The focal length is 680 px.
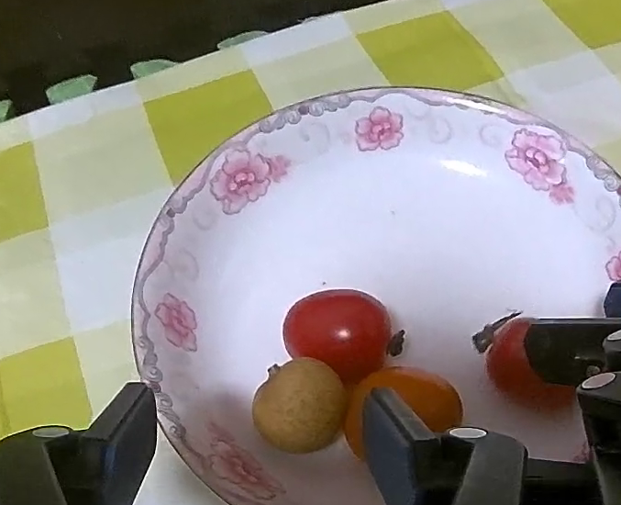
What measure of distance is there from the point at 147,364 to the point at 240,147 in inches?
3.67

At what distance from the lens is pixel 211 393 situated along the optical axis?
212mm

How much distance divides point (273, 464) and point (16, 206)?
0.17 m

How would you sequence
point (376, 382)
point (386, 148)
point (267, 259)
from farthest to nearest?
point (386, 148) > point (267, 259) > point (376, 382)

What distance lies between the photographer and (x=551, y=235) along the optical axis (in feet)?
0.82

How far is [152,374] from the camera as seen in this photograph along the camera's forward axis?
0.20 m

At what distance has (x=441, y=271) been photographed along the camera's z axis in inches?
9.80

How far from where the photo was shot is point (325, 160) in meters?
0.27

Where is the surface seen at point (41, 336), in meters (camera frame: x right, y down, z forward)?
(-0.101, 0.032, 0.243)

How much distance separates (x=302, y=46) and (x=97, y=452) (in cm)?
26.5

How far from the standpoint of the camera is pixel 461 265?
25.0cm

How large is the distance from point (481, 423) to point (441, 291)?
0.05 metres

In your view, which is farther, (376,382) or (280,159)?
(280,159)

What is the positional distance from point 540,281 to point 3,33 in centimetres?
26.5

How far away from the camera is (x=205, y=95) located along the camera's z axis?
316mm

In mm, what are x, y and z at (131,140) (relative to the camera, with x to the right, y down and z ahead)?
(-81, -51, 302)

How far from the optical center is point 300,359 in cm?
20.1

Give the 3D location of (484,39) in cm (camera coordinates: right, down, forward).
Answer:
(9.0, -10.7, 33.1)

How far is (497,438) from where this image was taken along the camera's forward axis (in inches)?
4.13

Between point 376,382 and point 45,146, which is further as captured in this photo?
point 45,146

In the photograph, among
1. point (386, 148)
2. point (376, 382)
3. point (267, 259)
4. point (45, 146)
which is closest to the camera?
point (376, 382)

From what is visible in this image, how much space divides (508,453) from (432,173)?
0.18 meters
